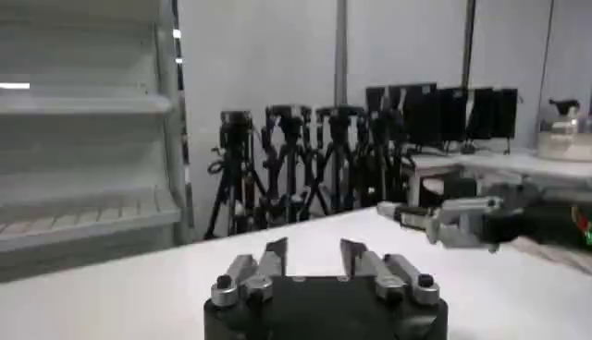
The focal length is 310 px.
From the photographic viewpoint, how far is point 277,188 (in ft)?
4.390

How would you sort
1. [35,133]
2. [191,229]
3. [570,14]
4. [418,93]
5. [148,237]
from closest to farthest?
[191,229], [35,133], [148,237], [418,93], [570,14]

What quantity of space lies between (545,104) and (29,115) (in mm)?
3838

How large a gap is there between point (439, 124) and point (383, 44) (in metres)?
0.742

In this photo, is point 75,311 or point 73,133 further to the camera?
point 73,133

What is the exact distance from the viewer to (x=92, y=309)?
404mm

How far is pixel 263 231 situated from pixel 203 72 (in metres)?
1.133

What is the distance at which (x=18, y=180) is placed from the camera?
3.555ft

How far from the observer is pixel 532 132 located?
305.0cm

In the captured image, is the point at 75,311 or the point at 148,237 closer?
the point at 75,311

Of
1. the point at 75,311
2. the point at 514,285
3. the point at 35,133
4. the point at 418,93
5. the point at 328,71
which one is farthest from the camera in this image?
the point at 328,71

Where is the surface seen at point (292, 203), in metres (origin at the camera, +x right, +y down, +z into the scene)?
(-0.019, 0.136, 1.395)

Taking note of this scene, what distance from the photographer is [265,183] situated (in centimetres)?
157.6

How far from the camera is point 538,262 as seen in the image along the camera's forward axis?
20.15 inches

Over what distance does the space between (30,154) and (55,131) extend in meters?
0.116

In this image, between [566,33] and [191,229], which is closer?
[191,229]

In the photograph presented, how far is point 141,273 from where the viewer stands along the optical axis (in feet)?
1.625

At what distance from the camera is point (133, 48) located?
122.8 centimetres

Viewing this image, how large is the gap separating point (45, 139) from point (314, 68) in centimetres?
135.9

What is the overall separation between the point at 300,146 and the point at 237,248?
0.873m

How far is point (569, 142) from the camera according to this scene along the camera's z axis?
1.713 meters

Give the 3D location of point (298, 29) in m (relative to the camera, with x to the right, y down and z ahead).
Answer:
(0.008, -0.827, 1.737)

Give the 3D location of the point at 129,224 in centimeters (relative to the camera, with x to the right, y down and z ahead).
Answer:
(-51.2, 15.3, 92.6)
